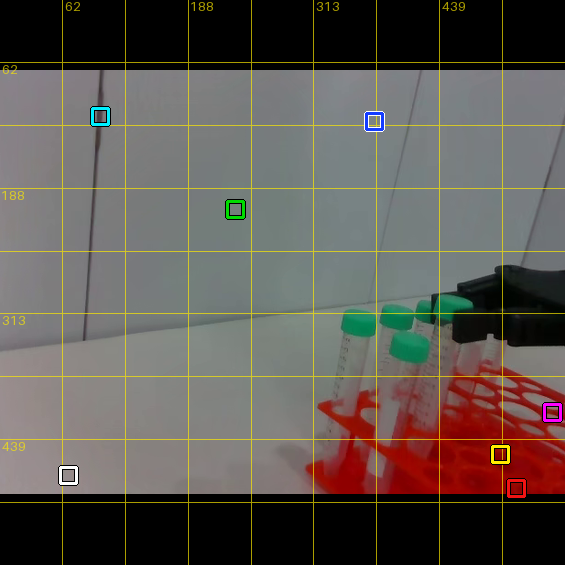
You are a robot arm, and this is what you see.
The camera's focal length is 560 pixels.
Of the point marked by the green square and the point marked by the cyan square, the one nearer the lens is the point marked by the cyan square.
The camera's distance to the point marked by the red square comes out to 30.4 centimeters.
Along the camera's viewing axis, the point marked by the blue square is 64.8 centimeters out.
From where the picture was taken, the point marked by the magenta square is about 40.1 centimeters away.
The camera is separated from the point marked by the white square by 32.9 centimeters.
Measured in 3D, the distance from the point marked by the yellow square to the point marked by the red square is 3.4 centimeters.
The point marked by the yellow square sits 33.6 centimeters from the camera.
